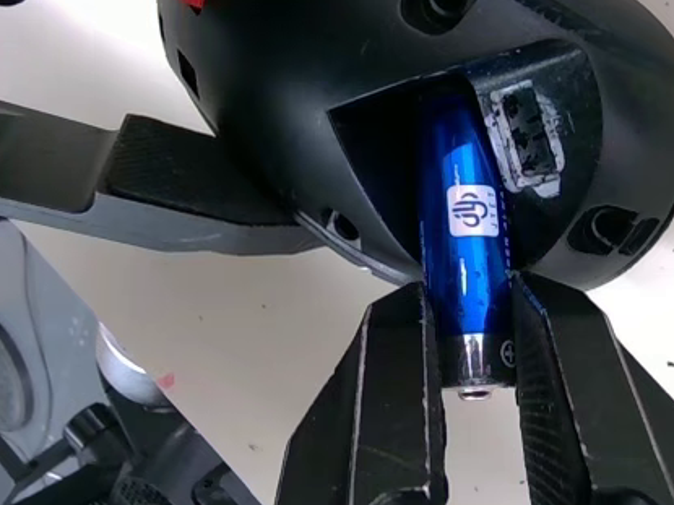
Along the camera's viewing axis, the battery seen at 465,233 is 9.6 cm out.
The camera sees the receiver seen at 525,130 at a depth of 8.9 cm.
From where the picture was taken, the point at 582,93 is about 8.3 cm away.
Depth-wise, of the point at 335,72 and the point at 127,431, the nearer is the point at 335,72.
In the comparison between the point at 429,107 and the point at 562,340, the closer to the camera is the point at 562,340.
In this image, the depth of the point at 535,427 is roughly 7.8 cm.
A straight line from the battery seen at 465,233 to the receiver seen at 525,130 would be 1.8 cm long.
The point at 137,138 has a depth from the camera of 11.3 cm.
